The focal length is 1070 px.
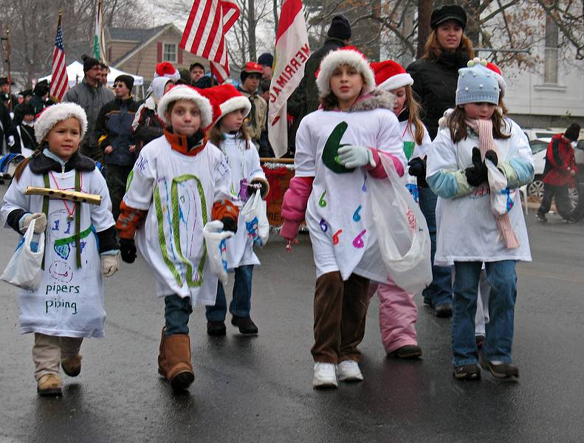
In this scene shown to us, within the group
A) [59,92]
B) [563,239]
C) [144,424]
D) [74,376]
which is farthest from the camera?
[59,92]

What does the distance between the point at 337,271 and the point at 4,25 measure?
52.3 metres

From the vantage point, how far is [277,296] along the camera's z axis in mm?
8953

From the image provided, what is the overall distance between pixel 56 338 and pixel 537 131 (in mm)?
23036

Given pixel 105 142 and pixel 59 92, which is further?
pixel 59 92

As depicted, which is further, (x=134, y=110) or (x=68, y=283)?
(x=134, y=110)

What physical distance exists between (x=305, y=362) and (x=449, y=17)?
9.78ft

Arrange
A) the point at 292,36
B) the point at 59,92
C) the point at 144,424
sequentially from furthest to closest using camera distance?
the point at 59,92, the point at 292,36, the point at 144,424

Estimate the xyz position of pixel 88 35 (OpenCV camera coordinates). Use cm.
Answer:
(-1124, -1032, 5938)

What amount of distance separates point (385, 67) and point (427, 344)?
73.7 inches

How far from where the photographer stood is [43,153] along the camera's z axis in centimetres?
598

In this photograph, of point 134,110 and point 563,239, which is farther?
point 563,239

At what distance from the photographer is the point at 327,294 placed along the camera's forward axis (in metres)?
5.88

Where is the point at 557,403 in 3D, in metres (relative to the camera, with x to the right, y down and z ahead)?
(1.39, 0.96, 5.63)

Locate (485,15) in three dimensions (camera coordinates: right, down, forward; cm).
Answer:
(659, -703, 3653)

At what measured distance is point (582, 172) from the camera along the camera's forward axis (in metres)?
19.8

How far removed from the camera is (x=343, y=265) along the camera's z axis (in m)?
5.88

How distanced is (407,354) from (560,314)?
2.13m

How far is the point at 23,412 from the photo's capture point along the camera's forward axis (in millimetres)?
5426

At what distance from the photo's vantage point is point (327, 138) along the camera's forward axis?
19.4 feet

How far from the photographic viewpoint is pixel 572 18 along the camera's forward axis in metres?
24.3

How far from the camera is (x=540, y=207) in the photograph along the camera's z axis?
762 inches

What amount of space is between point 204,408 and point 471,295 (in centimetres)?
171
